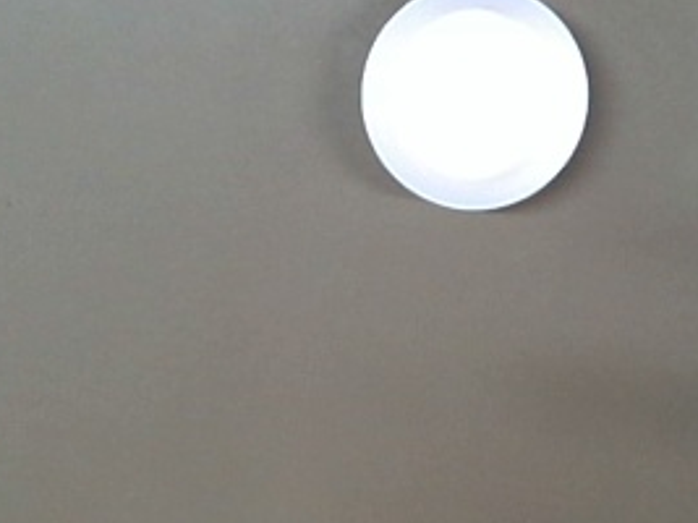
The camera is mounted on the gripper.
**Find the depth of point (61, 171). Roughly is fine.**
0.62 m.

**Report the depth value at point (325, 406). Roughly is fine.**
0.62 m.

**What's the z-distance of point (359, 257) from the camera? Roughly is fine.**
0.60 m.

